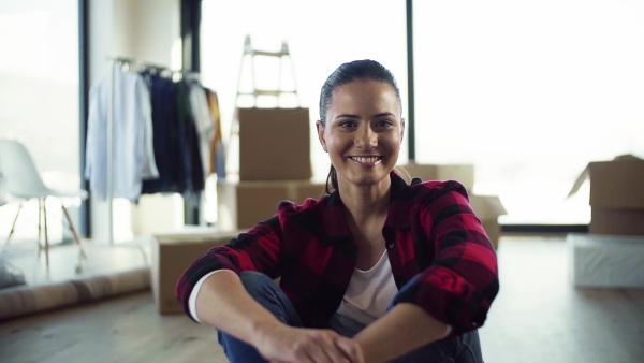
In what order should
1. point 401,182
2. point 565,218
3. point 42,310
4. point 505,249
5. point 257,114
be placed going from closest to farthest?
1. point 401,182
2. point 42,310
3. point 257,114
4. point 505,249
5. point 565,218

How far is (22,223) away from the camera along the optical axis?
4.08 m

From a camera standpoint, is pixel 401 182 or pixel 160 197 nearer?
pixel 401 182

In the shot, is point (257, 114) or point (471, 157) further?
point (471, 157)

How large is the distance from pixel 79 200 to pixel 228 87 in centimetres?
155

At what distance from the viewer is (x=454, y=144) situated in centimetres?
489

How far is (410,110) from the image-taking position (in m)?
4.89

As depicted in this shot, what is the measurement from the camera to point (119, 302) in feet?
8.70

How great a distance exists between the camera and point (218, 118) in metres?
4.25

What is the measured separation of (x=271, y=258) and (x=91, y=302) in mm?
1753

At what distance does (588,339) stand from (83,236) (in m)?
3.91

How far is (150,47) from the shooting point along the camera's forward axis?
5.00 metres

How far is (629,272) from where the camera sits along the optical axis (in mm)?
2826

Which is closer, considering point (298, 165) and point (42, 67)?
point (298, 165)

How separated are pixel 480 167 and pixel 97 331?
11.5ft

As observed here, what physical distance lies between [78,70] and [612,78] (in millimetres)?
4064

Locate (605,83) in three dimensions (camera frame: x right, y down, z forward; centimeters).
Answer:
(212, -73, 451)

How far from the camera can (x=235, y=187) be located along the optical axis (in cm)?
297

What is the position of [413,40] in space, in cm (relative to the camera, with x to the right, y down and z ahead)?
(74, -114, 486)

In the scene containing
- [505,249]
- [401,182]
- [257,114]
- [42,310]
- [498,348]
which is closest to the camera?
[401,182]

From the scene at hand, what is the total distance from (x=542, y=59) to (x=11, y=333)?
13.2 feet

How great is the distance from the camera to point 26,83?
421 cm

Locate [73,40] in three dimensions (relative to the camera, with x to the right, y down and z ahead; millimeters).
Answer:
(-1919, -1090, 4656)
